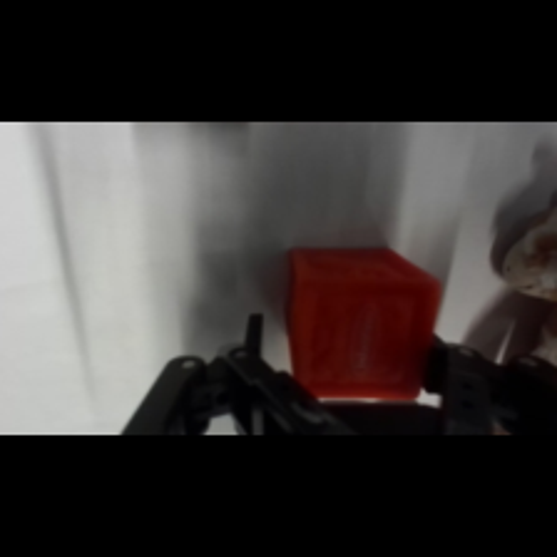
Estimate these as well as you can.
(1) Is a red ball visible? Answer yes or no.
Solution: no
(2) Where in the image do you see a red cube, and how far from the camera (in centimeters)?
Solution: (354, 322), 11.6 centimeters
